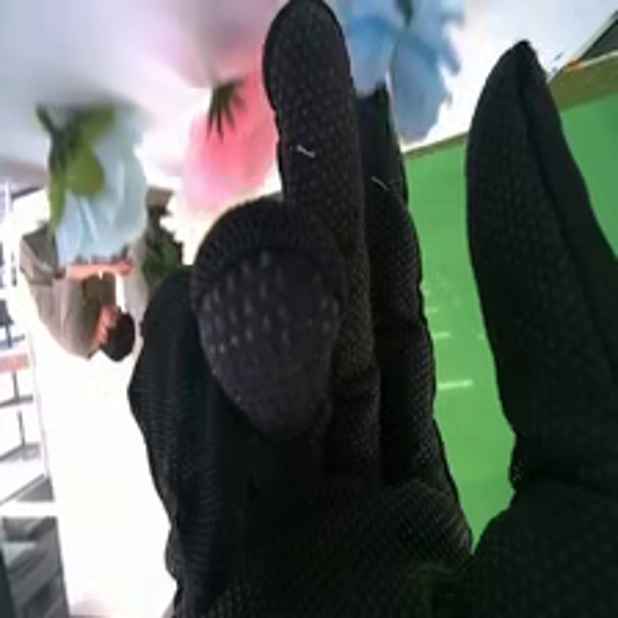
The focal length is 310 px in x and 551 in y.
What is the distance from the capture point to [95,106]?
13.1 cm

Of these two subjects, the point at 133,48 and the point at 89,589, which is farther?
the point at 89,589

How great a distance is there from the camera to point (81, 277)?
1.909 m

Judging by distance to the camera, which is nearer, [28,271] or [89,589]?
[28,271]

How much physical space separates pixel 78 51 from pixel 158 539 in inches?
122.99

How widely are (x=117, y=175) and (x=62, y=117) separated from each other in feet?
0.096

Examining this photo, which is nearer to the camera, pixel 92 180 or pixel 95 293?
pixel 92 180

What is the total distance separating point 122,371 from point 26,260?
91.8 cm

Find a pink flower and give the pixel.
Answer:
(230, 142)

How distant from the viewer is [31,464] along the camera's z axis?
3.333 metres

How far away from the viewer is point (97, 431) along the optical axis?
2.695m

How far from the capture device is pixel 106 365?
8.710 ft

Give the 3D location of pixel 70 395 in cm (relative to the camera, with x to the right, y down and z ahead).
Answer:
(-211.7, 43.9, 270.5)

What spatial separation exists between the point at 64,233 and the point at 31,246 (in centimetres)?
234.0

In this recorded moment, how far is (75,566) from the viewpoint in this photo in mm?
2789

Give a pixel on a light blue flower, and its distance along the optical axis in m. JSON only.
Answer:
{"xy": [103, 194], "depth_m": 0.130}

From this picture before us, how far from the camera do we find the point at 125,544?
272.5cm

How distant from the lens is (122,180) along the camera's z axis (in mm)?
133

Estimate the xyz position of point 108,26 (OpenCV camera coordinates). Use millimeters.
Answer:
(-65, -50, 98)
